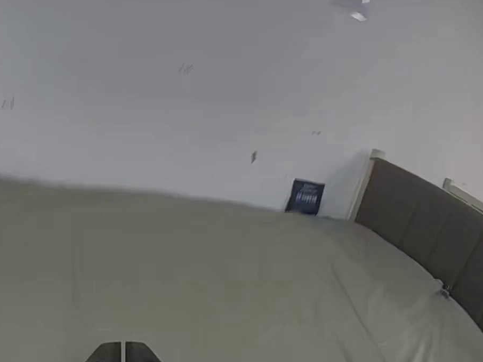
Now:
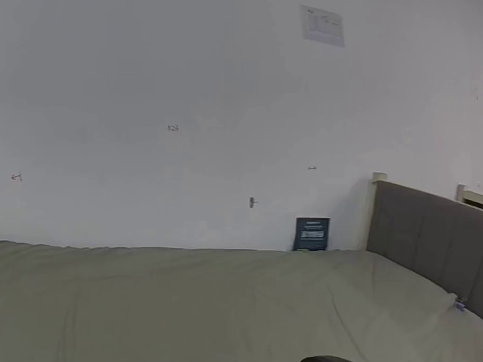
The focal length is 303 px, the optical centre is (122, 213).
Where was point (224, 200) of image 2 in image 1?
[226, 151]
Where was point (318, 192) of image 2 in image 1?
[317, 158]
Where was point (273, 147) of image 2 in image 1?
[283, 106]
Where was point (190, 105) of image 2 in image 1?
[205, 49]
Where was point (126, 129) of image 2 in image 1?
[134, 64]
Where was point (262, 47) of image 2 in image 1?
[286, 3]
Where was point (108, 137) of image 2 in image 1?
[113, 71]
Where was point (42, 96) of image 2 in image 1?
[44, 20]
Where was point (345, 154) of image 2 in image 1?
[350, 126]
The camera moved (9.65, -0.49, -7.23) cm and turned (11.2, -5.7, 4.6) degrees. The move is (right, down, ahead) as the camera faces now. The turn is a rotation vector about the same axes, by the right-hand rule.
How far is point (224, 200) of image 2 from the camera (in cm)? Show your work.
Same point in image 1: (226, 151)
Lens distortion: too large to triangulate
Depth ≈ 118.7 cm
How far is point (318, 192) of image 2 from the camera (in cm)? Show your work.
Same point in image 1: (317, 158)
Lens distortion: too large to triangulate
Depth ≈ 114.0 cm
